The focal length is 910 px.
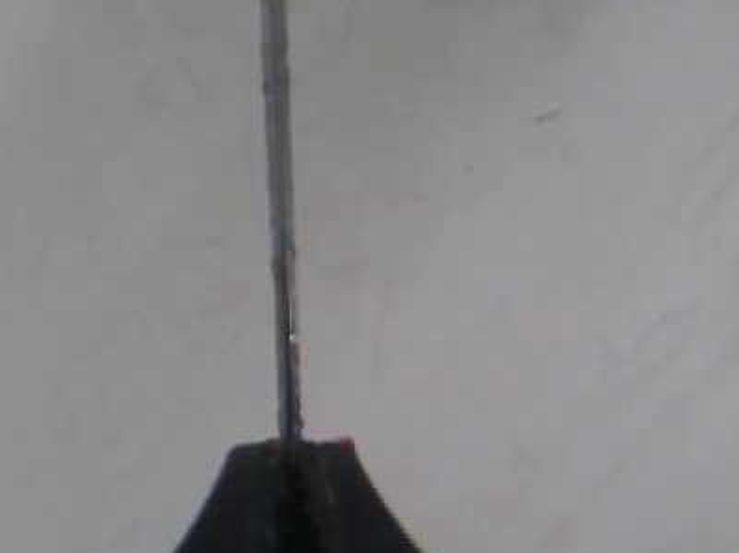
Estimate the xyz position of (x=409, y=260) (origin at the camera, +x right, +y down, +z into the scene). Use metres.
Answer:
(0.008, -0.003, 0.190)

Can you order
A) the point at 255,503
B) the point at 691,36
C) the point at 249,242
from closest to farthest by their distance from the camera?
the point at 255,503, the point at 691,36, the point at 249,242

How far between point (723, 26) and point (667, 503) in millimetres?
94

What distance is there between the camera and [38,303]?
205 millimetres

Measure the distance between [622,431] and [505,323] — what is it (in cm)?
3.2

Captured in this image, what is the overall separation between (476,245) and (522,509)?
5.8 cm

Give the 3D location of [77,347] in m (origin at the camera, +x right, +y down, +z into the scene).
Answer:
(-0.067, 0.017, 0.206)

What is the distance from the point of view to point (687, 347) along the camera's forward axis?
0.19 metres

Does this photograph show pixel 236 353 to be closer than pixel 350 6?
No

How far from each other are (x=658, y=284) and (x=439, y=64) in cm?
6.0

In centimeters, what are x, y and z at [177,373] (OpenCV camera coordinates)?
(-4.4, 2.2, 20.4)

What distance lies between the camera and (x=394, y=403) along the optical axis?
0.20m

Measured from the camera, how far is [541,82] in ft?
0.58

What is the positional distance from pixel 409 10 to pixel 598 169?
0.05 meters

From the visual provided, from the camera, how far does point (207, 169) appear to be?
0.626 ft

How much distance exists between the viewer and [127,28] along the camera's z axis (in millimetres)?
185

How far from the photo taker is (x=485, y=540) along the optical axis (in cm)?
20.3

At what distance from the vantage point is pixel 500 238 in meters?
0.19

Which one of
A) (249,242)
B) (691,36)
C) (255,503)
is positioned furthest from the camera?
(249,242)

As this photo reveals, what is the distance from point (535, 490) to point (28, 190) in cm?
12.8

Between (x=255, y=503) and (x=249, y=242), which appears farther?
(x=249, y=242)

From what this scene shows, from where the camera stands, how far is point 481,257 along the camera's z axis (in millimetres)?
187

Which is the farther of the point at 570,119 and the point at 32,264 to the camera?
the point at 32,264
